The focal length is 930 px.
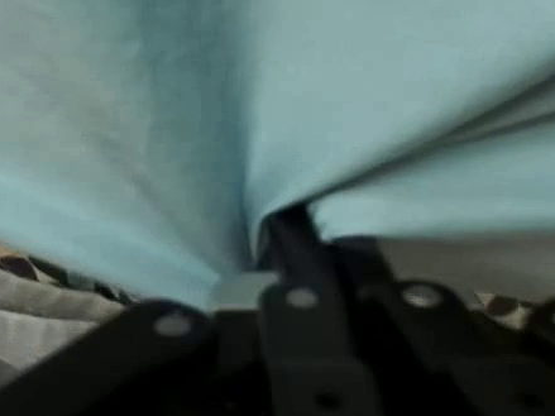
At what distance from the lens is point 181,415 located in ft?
0.404

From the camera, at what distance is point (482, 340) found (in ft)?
0.401

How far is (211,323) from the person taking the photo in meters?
0.123

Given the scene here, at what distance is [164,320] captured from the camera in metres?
0.120

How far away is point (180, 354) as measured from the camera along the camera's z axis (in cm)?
11.5

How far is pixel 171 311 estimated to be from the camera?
12.2cm

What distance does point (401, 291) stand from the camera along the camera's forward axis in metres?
0.134

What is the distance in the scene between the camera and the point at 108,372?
110 mm
